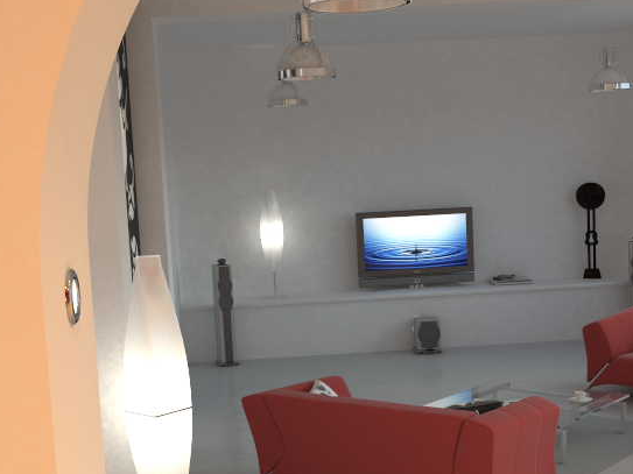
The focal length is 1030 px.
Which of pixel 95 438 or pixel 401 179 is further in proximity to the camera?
pixel 401 179

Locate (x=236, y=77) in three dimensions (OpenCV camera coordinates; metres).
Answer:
(-0.93, -1.84, 12.01)

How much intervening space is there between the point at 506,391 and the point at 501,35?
5.18 m

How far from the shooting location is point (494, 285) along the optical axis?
11982mm

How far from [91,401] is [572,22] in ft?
32.5

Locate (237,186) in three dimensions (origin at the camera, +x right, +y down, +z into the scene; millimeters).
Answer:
(-927, -582, 12099)

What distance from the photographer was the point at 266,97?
12058 mm

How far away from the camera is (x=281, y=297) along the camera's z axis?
11848 mm

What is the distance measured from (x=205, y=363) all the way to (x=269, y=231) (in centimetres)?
167

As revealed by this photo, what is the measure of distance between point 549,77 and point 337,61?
8.21ft

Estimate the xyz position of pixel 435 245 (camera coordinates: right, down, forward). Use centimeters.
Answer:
(138, 10, 1206)

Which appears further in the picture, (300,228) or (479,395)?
(300,228)

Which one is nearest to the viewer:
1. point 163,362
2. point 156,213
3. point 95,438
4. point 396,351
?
point 95,438

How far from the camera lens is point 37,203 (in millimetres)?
1622

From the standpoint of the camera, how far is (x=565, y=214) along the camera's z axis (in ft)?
40.6

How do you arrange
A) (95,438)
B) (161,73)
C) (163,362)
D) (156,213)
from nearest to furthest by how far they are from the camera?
1. (95,438)
2. (163,362)
3. (156,213)
4. (161,73)

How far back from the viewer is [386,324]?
11.7 m

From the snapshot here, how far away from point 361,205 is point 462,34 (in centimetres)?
225

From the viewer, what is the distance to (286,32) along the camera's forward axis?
34.7ft

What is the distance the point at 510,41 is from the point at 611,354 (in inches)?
185

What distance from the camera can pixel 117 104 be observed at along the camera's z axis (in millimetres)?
5260

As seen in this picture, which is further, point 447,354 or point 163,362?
point 447,354

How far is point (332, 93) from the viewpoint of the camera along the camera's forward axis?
12104 mm
